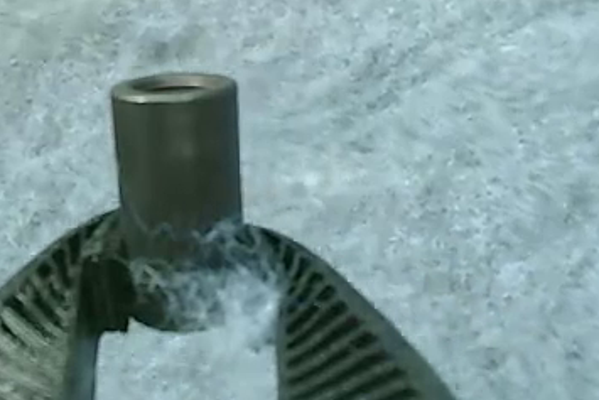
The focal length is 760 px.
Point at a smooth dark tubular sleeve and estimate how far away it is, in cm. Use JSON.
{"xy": [172, 145], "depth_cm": 10.1}
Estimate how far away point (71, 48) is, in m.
0.206
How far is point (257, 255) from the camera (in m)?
0.108
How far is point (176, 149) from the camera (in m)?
0.101
